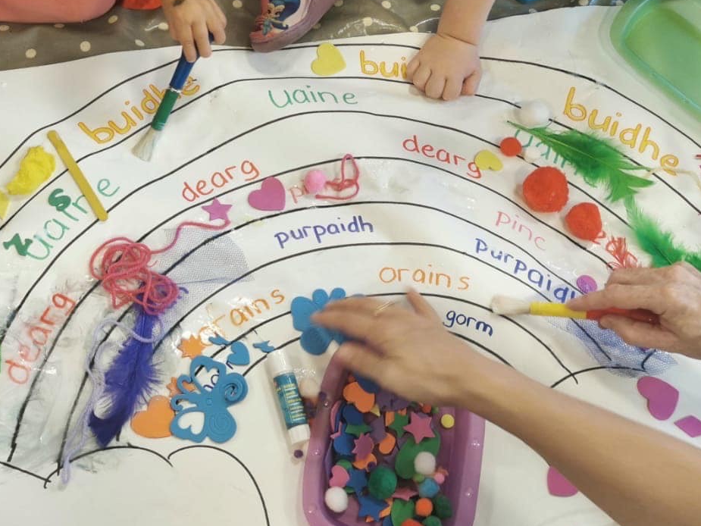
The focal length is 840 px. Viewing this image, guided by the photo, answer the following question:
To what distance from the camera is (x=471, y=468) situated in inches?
30.2

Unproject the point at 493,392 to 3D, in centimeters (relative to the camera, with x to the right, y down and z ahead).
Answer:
(10, 9, 64)

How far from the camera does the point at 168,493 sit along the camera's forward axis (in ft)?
2.40

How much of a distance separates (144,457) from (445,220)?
0.36 meters

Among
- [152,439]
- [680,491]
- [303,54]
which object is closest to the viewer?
[680,491]

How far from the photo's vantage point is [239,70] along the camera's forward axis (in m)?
0.85

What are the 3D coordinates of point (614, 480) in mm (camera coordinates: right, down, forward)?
(187, 154, 636)

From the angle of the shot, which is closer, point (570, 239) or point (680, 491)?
point (680, 491)

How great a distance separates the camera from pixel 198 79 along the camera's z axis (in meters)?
0.84

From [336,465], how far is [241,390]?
0.11 m

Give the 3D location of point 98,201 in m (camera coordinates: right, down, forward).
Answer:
(-0.24, -0.06, 0.79)

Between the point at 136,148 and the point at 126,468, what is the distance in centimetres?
30

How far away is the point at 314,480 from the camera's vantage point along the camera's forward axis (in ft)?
2.43

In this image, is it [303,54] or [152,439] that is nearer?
[152,439]

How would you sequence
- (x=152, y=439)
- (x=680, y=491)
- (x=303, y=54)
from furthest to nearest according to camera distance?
(x=303, y=54) > (x=152, y=439) > (x=680, y=491)

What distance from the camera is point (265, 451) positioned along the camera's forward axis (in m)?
0.75

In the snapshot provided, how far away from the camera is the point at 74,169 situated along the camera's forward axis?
79cm

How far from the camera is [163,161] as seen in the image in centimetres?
81

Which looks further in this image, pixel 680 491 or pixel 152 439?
pixel 152 439

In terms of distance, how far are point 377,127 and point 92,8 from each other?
325 millimetres

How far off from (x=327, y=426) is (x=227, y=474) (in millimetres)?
96

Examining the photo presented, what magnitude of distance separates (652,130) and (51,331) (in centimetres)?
64

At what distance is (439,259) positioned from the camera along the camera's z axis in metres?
0.82
